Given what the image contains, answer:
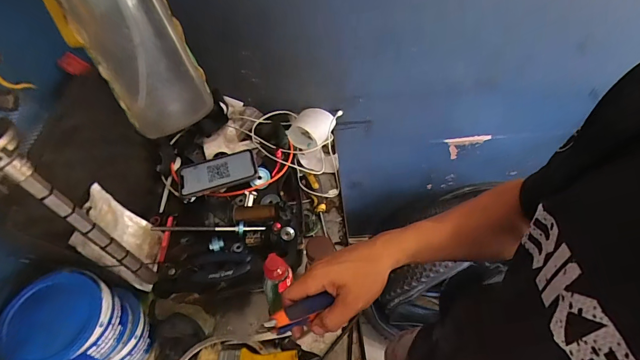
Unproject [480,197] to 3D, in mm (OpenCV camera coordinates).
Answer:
(208, 22, 443)

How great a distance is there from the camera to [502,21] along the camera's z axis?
755 mm

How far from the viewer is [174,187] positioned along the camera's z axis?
674 mm

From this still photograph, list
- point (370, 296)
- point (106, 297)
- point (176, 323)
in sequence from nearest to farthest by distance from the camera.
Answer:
point (370, 296)
point (106, 297)
point (176, 323)

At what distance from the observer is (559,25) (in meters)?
0.80

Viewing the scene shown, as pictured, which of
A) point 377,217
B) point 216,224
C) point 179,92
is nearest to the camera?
point 179,92

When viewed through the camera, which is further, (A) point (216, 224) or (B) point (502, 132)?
(B) point (502, 132)

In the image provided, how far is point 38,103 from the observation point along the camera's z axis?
1.474 ft

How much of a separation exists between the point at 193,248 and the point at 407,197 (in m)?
0.73

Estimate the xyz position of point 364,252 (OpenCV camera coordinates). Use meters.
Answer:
(0.050, 0.081, 0.384)

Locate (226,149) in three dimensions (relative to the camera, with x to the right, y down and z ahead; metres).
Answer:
(-0.197, -0.065, 0.714)

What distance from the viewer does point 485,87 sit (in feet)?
2.91

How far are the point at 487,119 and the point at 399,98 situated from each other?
0.953 feet

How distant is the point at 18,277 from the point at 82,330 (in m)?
0.10

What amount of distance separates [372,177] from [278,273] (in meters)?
0.61

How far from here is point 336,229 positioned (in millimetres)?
670

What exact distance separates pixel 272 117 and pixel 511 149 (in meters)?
0.74

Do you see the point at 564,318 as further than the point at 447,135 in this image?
No

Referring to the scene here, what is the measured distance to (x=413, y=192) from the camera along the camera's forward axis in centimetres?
110.8

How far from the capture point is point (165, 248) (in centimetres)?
54.6

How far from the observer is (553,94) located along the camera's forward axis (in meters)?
0.93

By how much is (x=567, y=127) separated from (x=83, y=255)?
1.20 metres

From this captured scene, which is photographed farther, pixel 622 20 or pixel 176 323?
pixel 622 20
